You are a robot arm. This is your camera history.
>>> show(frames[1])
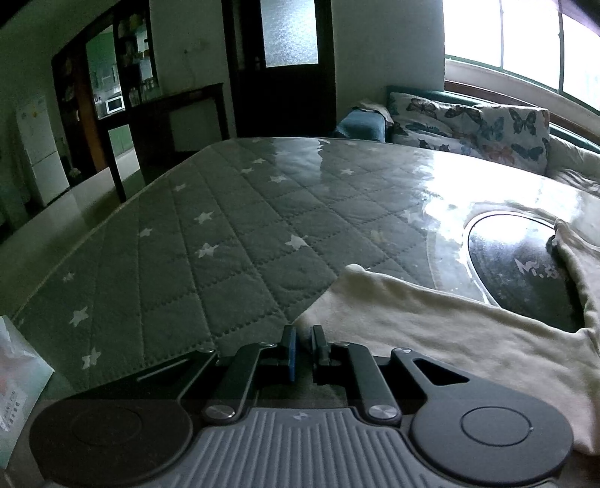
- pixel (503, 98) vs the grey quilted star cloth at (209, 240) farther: pixel (503, 98)
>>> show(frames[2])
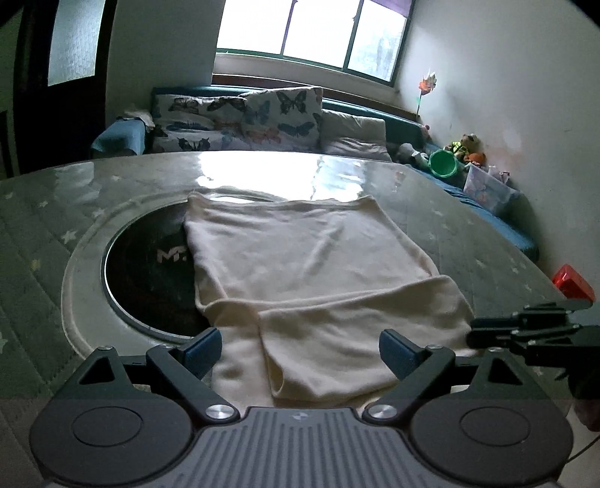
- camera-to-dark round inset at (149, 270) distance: 0.25 m
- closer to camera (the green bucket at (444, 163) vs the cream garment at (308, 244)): the cream garment
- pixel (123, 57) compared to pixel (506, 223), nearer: pixel (123, 57)
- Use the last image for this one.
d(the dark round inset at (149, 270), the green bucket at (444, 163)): 2.34 m
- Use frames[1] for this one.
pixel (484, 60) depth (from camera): 1.62 m
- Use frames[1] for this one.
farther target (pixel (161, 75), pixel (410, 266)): pixel (161, 75)
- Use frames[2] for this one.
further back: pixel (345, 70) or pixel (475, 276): pixel (345, 70)
